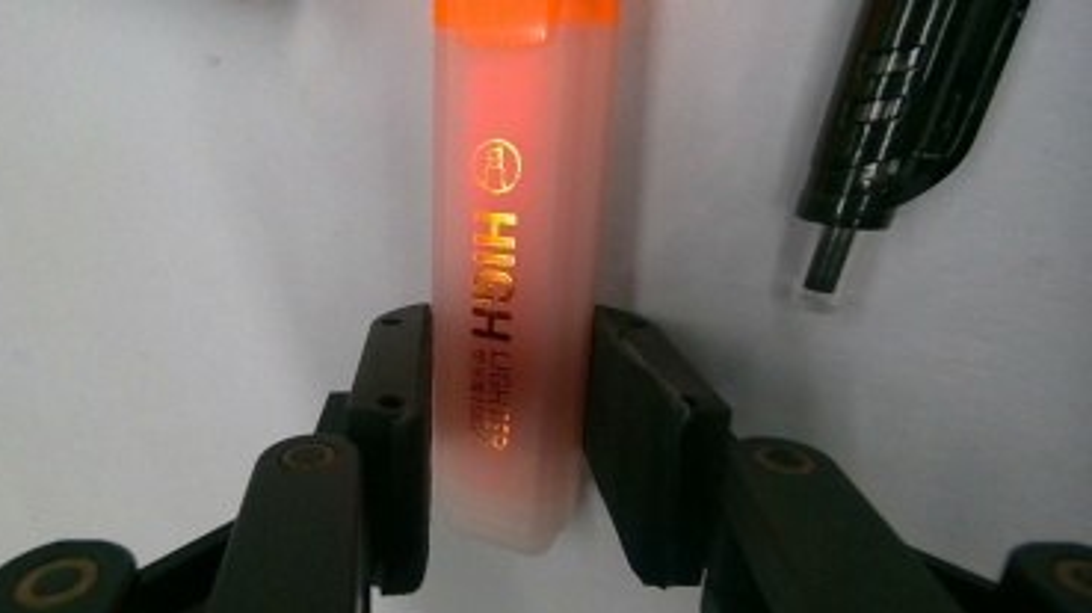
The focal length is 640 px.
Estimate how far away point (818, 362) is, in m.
0.092
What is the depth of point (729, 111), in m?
0.086
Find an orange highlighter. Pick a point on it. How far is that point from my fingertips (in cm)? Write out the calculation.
Where the fingertips would meet: at (522, 367), depth ~ 11.2 cm
Orange highlighter: at (522, 51), depth ~ 7.3 cm
Ahead = object depth - fingertip depth = 7.3 - 11.2 = -3.9 cm
Right of the fingertips ~ -0.3 cm
Down from the fingertips ~ -3.6 cm
Straight-line distance = sqrt(ahead**2 + right**2 + down**2) = sqrt((-3.9)**2 + (-0.3)**2 + (-3.6)**2) = 5.3 cm
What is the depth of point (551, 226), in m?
0.078
